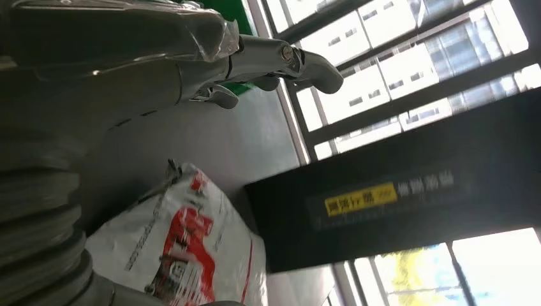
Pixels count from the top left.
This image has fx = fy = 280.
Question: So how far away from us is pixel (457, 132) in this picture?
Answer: It's 276 millimetres away.

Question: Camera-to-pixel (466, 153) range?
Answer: 273 millimetres from the camera.

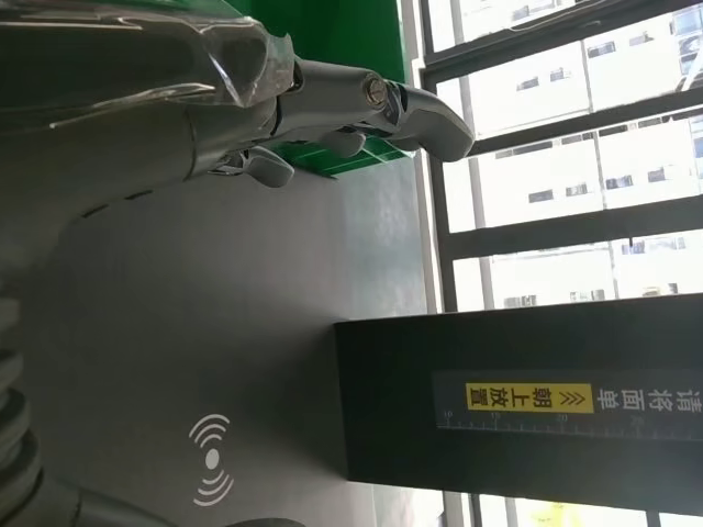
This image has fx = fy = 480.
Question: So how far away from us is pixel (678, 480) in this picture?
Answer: It's 275 millimetres away.

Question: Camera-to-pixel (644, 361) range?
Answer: 287 millimetres from the camera.

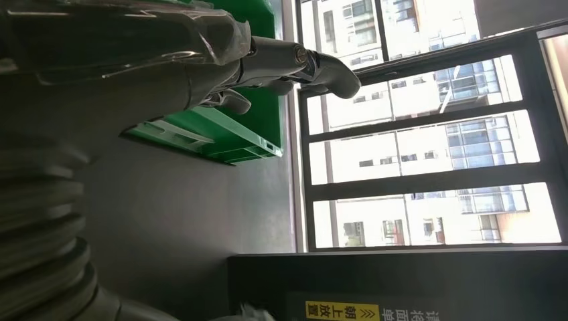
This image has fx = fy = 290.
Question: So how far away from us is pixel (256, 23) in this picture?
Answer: It's 568 millimetres away.

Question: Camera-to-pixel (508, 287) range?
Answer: 262 millimetres from the camera.

